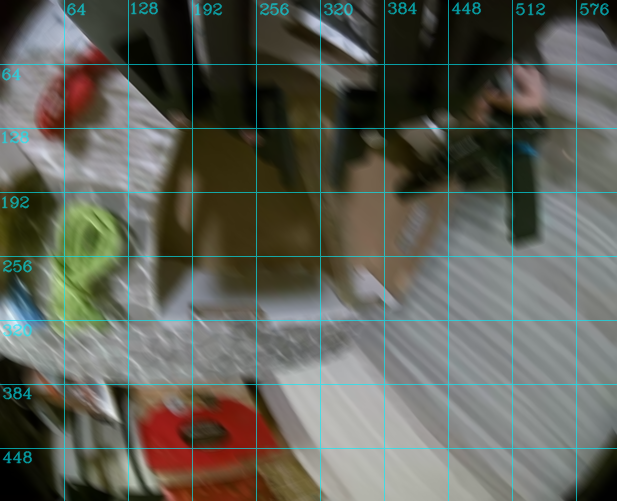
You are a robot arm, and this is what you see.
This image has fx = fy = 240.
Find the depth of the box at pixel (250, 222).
7.1 inches
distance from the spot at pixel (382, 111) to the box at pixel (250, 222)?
5.4 inches
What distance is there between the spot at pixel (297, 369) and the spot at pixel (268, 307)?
16.0 inches
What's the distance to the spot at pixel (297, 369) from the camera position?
19.4 inches
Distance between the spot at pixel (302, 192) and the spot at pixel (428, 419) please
15.9 inches
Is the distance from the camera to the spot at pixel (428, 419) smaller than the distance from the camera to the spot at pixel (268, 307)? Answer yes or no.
No
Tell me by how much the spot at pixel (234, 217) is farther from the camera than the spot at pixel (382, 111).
4.2 inches
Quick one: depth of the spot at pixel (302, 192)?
7.4 inches
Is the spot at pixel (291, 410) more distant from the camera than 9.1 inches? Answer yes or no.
Yes
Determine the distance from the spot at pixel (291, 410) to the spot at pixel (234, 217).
22.3 inches
